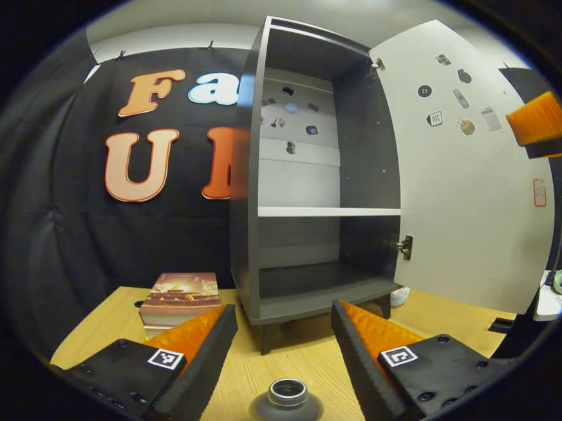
1. How much distance separates the camera from pixel column 298, row 297?
40.4 centimetres.
2. Measure how far pixel column 187, row 327 and pixel column 369, row 305 are from each other.
58.5 centimetres.
3. Camera-to-pixel column 369, row 305 range?
52.4 centimetres.
4. Do you think pixel column 239, row 309 or pixel column 317, row 81 is closer to the camera?
Pixel column 239, row 309.
5. Compare pixel column 187, row 327 with pixel column 382, row 343: which one is closer to the camera?
Pixel column 382, row 343.
6. At what distance from the camera does pixel column 420, row 342 appear?
6.1 centimetres.
7. What's the spatial distance between pixel column 239, row 309 and pixel column 298, row 297?
26.8 centimetres.
